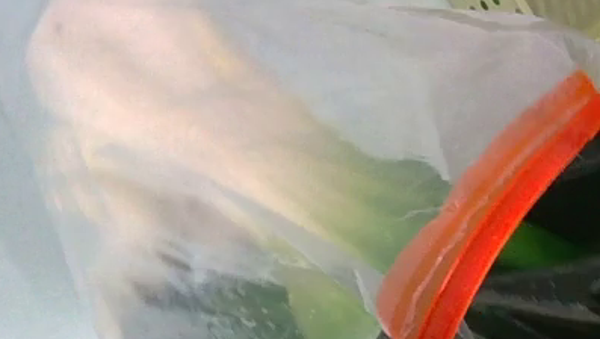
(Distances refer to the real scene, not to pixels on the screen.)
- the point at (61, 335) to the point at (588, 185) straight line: 31.9 centimetres
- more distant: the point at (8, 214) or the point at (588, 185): the point at (8, 214)
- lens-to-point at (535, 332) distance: 19.2 centimetres
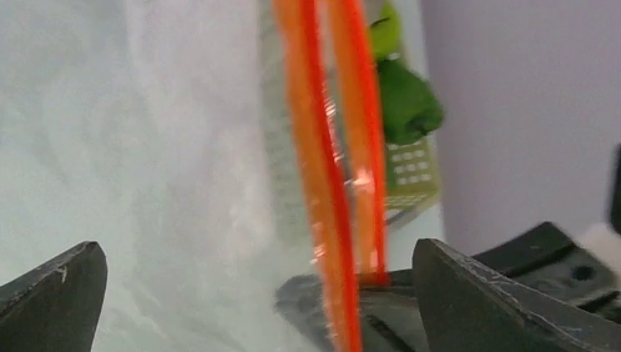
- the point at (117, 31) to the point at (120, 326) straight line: 24.6 centimetres
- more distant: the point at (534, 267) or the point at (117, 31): the point at (117, 31)
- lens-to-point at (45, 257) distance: 37.5 centimetres
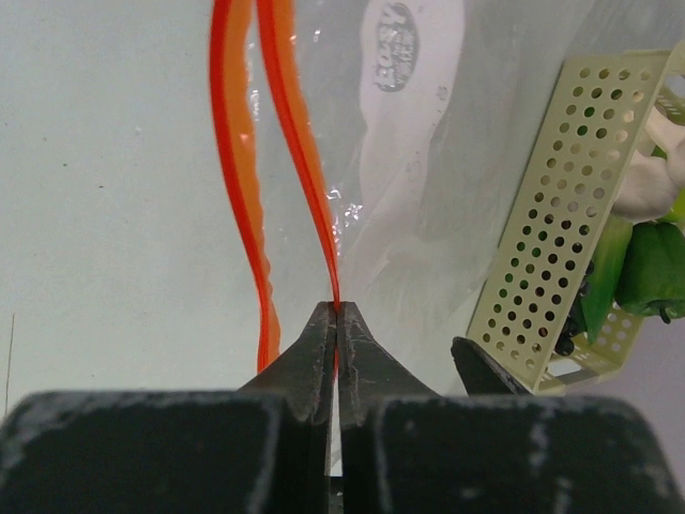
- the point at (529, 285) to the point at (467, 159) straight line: 12.6 centimetres
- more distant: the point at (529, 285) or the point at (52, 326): the point at (529, 285)
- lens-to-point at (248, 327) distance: 28.4 centimetres
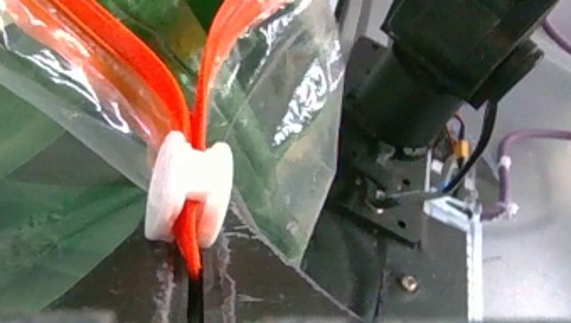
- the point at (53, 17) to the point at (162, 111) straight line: 2.3 centimetres
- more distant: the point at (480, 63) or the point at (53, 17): the point at (480, 63)
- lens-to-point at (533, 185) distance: 58.7 centimetres
